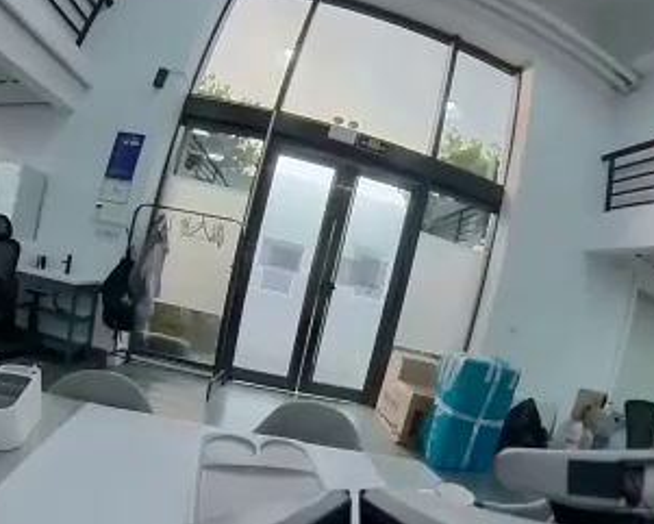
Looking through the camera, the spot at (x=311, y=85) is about 123.6 inches away.
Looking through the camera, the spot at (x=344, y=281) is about 120.6 inches away.
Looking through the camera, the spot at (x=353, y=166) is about 123.1 inches away.
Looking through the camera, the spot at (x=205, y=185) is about 118.4 inches away.
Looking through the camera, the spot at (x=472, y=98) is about 128.2 inches away.
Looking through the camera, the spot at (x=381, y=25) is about 128.6 inches away.
